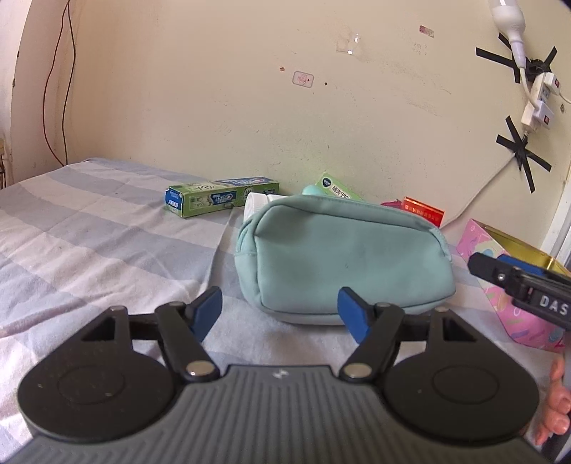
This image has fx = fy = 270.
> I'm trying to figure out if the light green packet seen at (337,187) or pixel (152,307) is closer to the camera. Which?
pixel (152,307)
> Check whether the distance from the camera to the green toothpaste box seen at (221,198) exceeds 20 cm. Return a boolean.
true
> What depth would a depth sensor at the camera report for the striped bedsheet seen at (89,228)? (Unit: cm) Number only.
23.9
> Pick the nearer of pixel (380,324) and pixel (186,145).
pixel (380,324)
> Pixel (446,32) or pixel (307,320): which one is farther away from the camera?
pixel (446,32)
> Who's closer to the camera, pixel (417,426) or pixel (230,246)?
pixel (417,426)
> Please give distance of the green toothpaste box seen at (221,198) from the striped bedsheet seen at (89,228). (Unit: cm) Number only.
17.8
